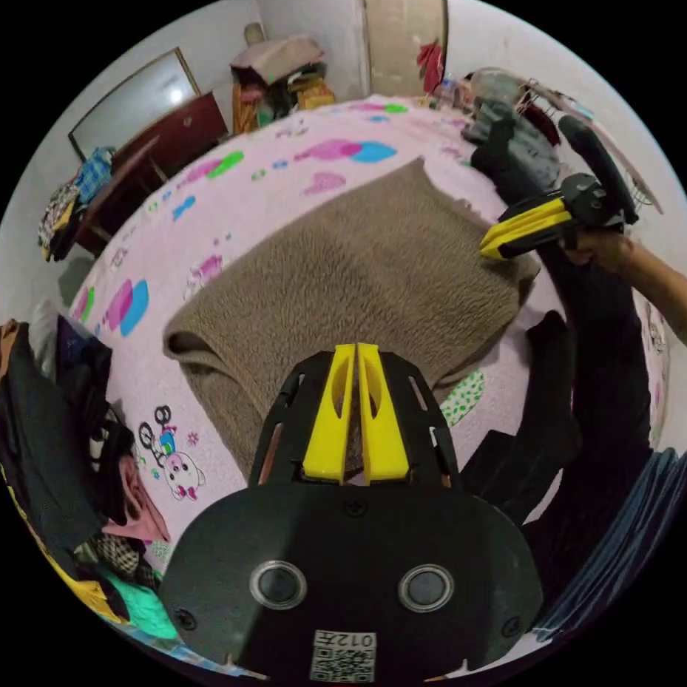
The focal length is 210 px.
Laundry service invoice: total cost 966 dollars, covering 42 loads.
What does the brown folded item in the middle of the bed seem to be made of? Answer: It seems to be made of a soft, fuzzy fabric, like fleece or terry cloth.
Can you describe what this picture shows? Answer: A wide, round view of a bedroom shows a brown fuzzy cloth on a pink patterned bed sheet, with a black and yellow gripper in front, a similar one held by a hand at the right, and clothes piled around the edges.
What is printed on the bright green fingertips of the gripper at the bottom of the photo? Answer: The gripper's fingertips are yellow, not green, and no print is visible on them.
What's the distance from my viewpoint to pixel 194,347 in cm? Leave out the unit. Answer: 22.8
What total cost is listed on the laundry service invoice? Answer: The total cost listed is 966 dollars.
